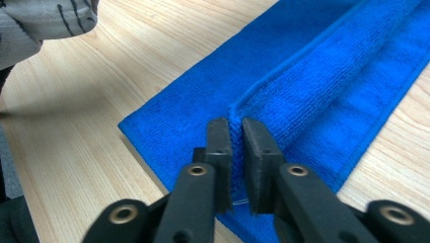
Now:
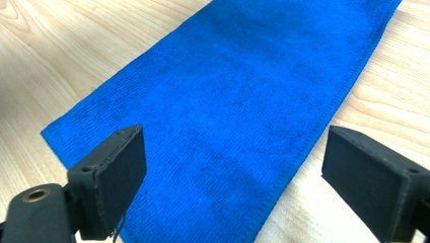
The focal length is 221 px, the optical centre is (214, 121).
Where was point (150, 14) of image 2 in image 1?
[206, 21]
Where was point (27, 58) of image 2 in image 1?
[94, 60]
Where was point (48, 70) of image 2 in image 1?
[113, 71]
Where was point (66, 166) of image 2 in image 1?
[142, 156]
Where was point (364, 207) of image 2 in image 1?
on the gripper
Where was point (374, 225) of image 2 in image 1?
on the gripper
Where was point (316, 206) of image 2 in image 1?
hidden
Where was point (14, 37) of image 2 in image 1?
[82, 43]
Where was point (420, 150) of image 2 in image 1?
out of view
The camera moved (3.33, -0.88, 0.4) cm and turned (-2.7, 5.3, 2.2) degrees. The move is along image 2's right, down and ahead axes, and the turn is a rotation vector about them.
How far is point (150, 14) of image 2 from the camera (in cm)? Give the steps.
Same point in image 1: (206, 21)
Lens distortion: small
With the camera's turn undone = (206, 21) rotated by (2.7, -5.3, -2.2) degrees = (181, 8)
Parallax in x = 181 - 150 = 31 px
Pixels from centre = 181 - 214 = -33 px
Depth = (focal length × move right - pixels from centre × move ahead) / parallax = (221 × 3.33 - (-33) × 0.4) / 31 = (735.93 - (-13.2)) / 31 = 749.13 / 31 = 24.2 cm
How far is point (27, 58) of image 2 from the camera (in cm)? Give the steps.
Same point in image 1: (94, 60)
Lens distortion: small
With the camera's turn undone = (94, 60) rotated by (2.7, -5.3, -2.2) degrees = (61, 50)
Parallax in x = 61 - 27 = 34 px
Pixels from centre = 61 - 214 = -153 px
Depth = (focal length × move right - pixels from centre × move ahead) / parallax = (221 × 3.33 - (-153) × 0.4) / 34 = (735.93 - (-61.2)) / 34 = 797.13 / 34 = 23.4 cm
